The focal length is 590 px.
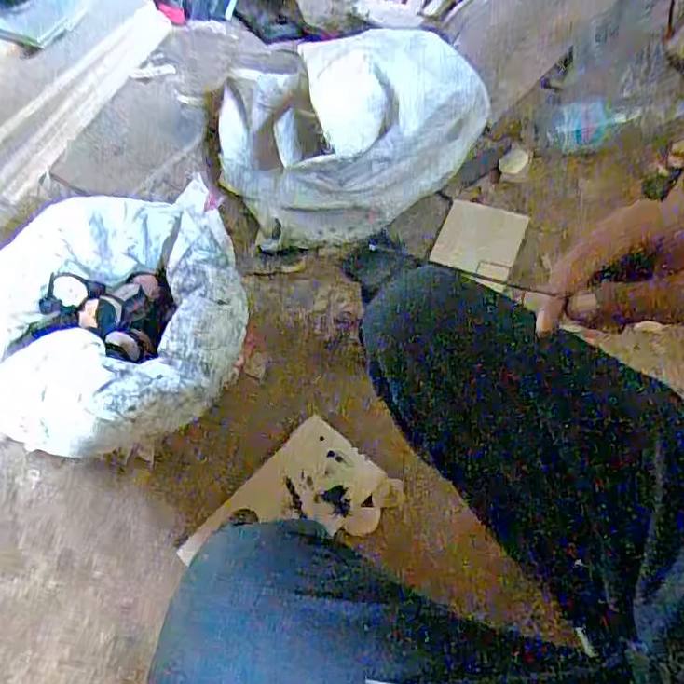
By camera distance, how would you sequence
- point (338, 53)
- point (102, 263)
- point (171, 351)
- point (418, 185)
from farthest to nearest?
point (418, 185)
point (338, 53)
point (102, 263)
point (171, 351)

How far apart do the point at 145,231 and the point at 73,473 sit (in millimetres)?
342

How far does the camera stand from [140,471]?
73.8cm

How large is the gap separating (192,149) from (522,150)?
1.998 ft

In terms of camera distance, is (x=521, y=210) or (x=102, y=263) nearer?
(x=102, y=263)

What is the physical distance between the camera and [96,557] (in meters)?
0.736

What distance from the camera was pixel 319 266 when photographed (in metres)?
1.027

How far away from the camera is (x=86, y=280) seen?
2.819 feet

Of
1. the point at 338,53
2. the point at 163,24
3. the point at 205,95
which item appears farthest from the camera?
the point at 163,24

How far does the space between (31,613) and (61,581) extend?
0.147 feet

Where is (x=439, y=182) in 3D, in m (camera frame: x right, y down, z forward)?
(0.176, -0.290, 1.074)

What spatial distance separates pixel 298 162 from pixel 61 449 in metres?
0.593

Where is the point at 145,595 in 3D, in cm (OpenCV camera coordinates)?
(-23.5, 30.3, 70.9)

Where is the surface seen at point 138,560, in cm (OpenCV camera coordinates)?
(-25.2, 27.0, 73.3)

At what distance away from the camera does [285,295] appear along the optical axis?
3.264 ft

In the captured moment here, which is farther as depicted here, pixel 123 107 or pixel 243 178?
pixel 123 107

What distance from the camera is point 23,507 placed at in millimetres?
781

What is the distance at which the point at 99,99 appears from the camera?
121.4 centimetres

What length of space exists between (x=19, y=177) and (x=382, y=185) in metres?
0.700

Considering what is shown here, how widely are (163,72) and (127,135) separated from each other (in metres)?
0.228

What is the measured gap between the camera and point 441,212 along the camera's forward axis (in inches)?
40.58

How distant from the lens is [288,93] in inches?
41.93

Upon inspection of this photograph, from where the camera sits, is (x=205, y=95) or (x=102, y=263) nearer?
(x=102, y=263)
